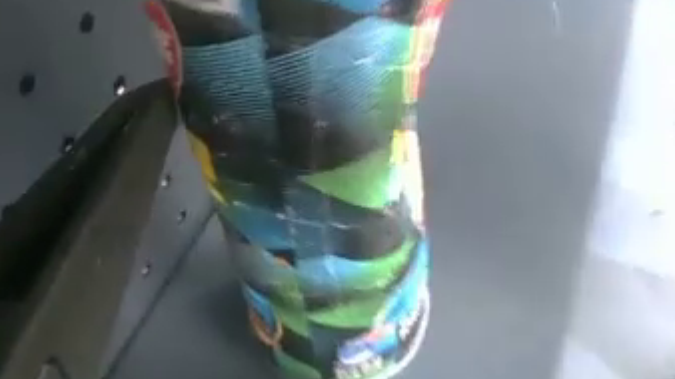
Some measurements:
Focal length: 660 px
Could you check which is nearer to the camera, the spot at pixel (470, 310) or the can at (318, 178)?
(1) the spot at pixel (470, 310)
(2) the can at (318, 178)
2
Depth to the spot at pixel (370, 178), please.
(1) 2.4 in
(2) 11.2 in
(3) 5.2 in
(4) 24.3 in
3
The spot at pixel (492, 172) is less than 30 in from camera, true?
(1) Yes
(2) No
1
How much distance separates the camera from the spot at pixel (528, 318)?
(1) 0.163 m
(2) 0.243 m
2
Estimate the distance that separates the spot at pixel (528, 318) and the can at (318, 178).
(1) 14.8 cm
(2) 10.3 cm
1
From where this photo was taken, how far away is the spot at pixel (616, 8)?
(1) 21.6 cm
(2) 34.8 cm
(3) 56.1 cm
2
